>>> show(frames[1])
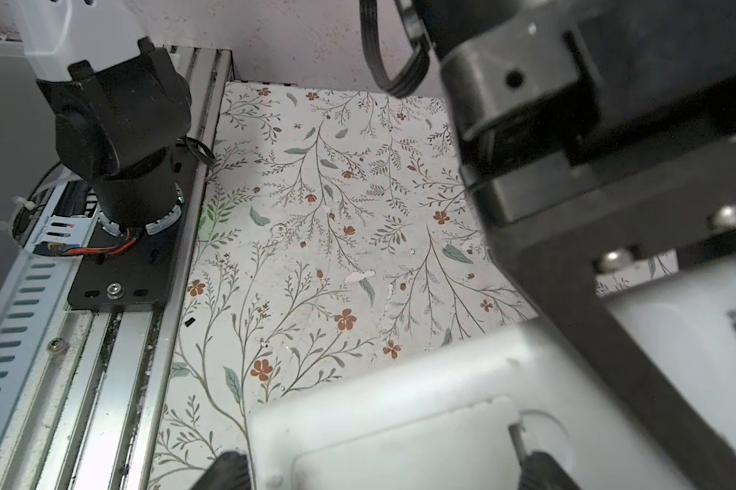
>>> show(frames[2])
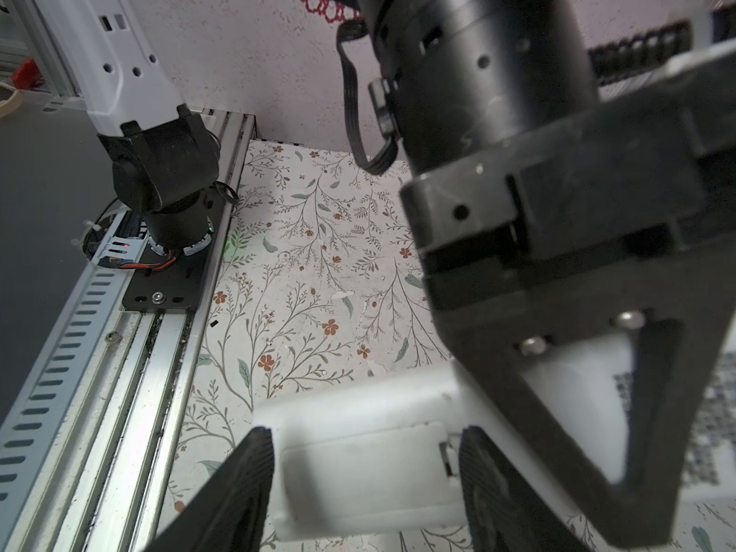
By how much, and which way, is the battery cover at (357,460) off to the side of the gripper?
left 0.2 cm

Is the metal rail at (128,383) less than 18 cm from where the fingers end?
no

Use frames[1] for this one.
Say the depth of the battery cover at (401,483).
10.5 cm

